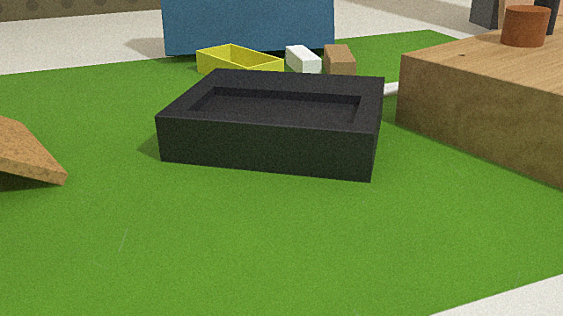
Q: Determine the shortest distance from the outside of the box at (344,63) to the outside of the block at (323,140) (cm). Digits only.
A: 6.7
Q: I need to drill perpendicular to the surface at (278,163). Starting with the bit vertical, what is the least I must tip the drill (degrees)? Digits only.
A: 90
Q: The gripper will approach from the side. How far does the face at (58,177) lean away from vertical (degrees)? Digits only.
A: 0
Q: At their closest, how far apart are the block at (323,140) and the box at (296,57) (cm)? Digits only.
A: 7.4
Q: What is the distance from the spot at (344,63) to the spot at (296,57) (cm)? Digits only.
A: 4.7
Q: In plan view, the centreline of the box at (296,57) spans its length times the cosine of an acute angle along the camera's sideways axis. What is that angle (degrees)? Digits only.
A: 74
